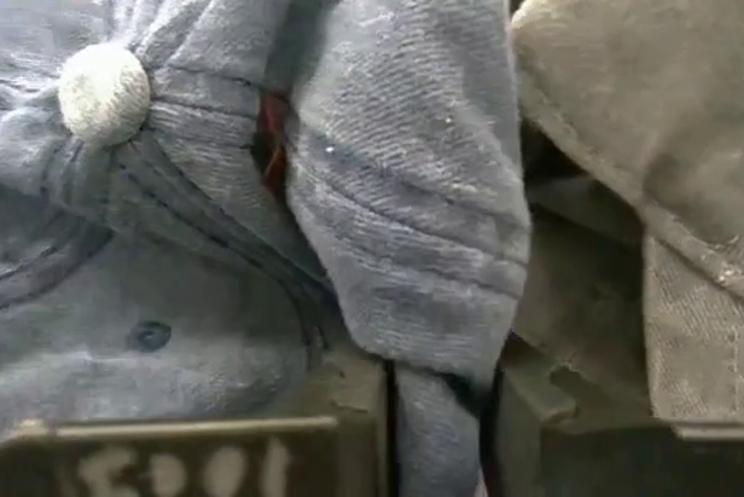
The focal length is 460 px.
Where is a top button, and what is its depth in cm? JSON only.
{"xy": [104, 83], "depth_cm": 10.2}
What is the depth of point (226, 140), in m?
0.103
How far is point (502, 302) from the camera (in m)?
0.078
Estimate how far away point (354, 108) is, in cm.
8.2
